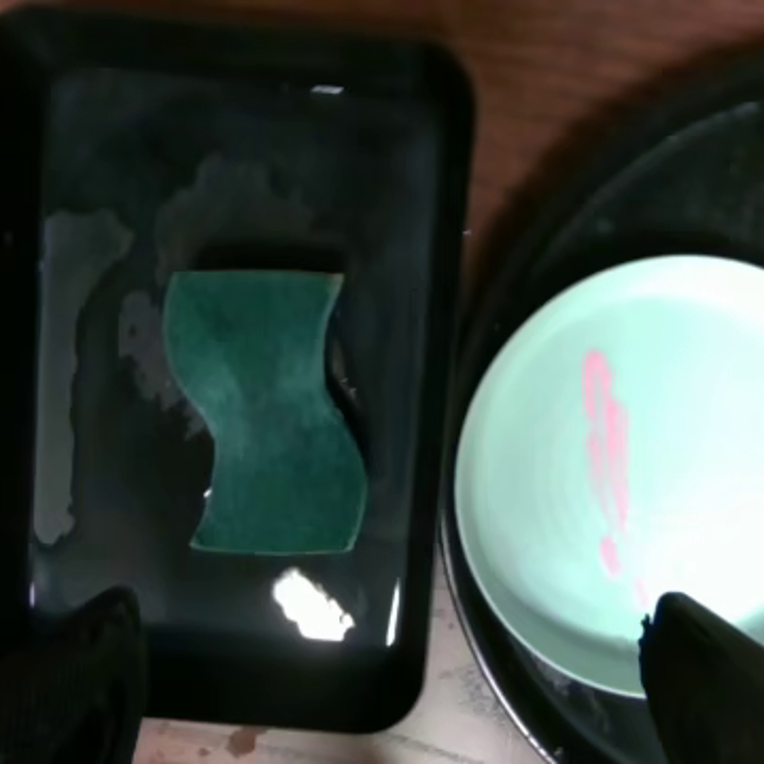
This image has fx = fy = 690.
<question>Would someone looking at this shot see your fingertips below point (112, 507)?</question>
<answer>yes</answer>
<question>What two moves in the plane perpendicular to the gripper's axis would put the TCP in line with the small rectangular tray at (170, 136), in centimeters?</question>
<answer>9.5 left / 3.8 up</answer>
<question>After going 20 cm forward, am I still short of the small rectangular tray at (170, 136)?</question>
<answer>yes</answer>
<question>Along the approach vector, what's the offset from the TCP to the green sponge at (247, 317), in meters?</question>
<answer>0.180</answer>
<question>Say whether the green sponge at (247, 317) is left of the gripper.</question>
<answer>yes</answer>
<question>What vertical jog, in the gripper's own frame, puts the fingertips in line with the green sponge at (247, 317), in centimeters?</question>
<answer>2.2 down</answer>
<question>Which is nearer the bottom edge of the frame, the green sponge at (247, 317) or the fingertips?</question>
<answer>the fingertips</answer>
